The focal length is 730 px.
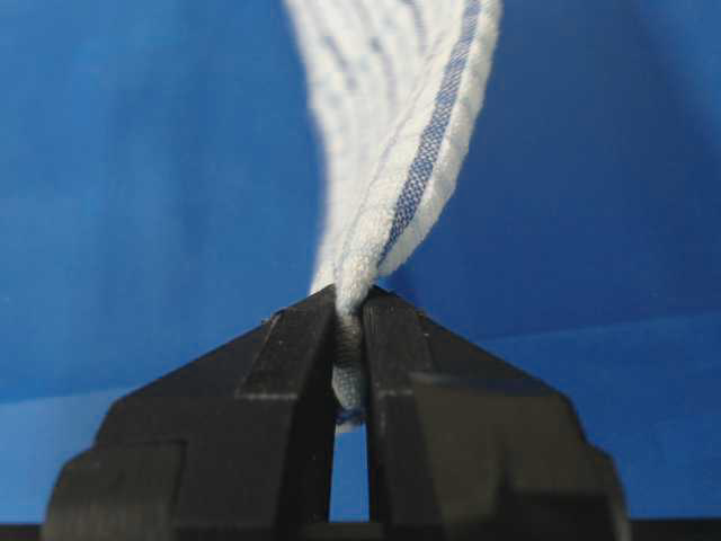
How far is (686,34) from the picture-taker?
0.375 meters

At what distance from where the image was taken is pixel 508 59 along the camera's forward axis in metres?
0.387

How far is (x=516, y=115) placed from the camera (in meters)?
0.366

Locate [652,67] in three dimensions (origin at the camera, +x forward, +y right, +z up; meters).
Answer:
(0.368, 0.149, 0.108)

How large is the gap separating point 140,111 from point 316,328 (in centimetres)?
33.5

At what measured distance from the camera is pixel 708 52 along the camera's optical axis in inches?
14.42

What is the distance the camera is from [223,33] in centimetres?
43.7

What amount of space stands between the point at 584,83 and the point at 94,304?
0.265m

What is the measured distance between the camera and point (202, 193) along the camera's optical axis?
372 mm

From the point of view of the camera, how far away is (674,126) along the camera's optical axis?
1.136 feet

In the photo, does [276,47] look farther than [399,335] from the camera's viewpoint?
Yes

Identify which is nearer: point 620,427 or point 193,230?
point 620,427

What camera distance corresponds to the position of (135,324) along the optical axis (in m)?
0.338

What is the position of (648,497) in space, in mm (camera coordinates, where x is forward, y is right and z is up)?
(263, 105, -78)

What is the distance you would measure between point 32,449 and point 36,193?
148 millimetres

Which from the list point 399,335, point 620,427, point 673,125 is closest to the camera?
point 399,335

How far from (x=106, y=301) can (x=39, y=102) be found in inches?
6.24

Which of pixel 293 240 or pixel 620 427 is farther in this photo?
pixel 293 240

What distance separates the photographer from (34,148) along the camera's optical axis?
1.355 ft

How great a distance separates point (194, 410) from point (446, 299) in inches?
9.67

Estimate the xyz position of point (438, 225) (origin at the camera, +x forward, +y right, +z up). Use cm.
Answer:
(33.9, 3.8, 2.6)

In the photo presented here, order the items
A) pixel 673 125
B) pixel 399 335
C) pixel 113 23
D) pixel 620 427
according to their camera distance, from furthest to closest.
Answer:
pixel 113 23
pixel 673 125
pixel 620 427
pixel 399 335
